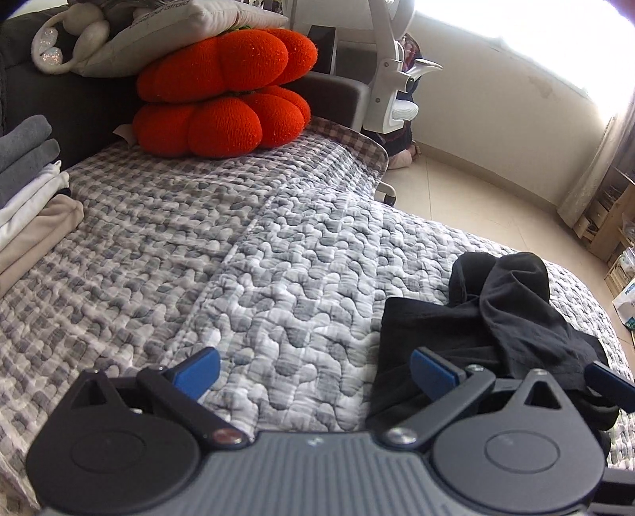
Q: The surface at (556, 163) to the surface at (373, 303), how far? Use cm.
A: 229.9
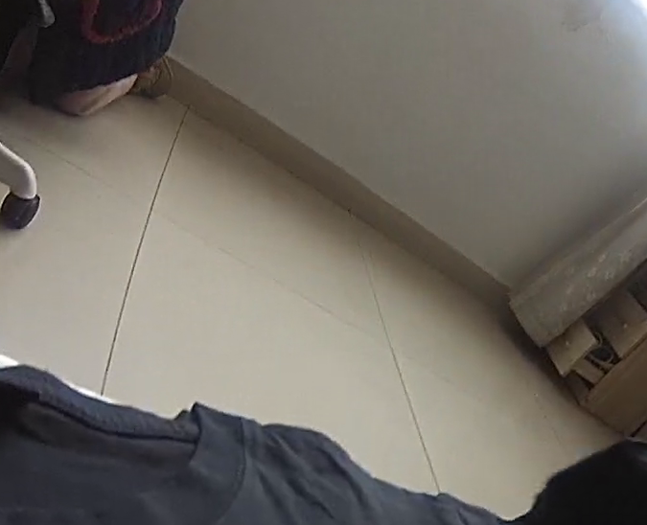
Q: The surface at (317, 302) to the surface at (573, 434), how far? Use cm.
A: 84.9
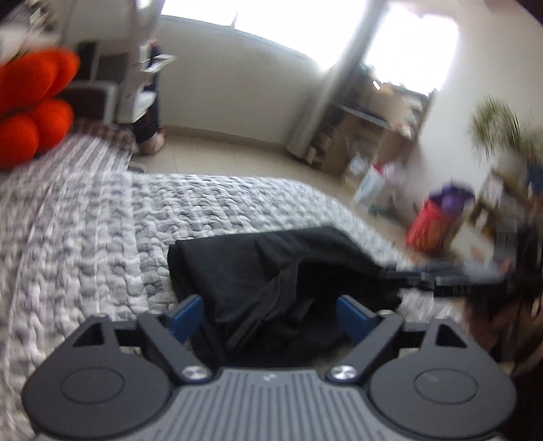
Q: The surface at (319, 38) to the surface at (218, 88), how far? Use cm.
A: 112.5
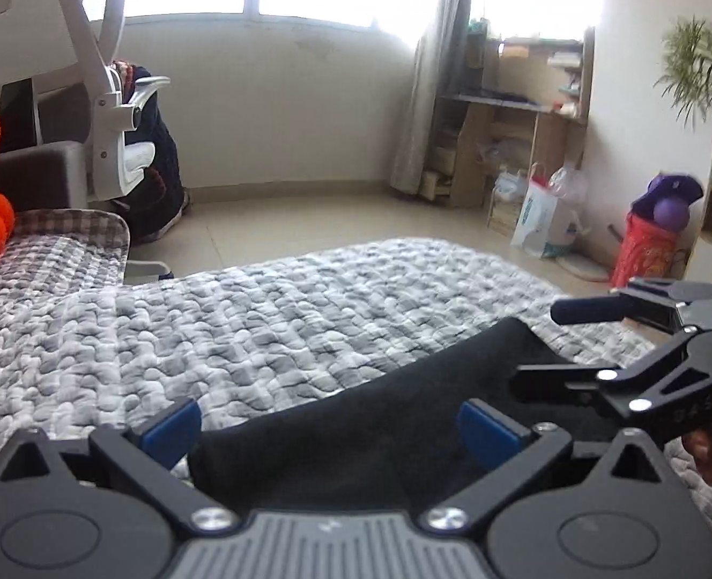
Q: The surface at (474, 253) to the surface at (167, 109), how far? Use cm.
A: 184.4
